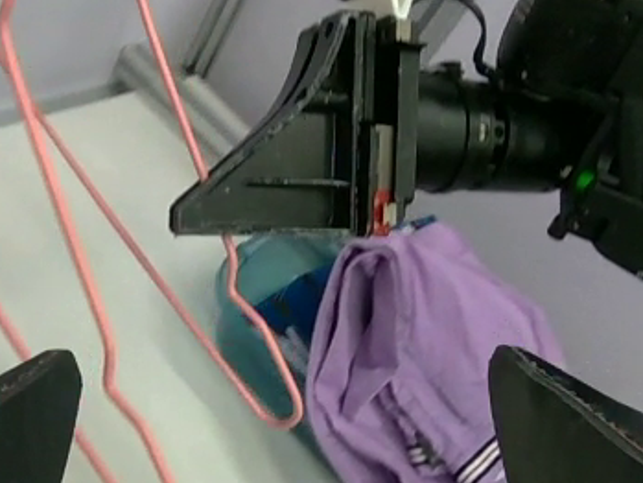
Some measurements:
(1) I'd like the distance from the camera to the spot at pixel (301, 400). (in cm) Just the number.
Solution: 65.4
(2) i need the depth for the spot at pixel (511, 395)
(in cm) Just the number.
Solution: 13.7
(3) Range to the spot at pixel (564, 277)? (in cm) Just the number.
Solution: 87.6
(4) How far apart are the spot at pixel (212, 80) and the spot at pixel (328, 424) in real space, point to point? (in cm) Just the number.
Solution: 61.2
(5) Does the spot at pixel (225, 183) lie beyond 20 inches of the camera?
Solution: No.
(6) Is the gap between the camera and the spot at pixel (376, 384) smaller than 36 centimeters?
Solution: No.
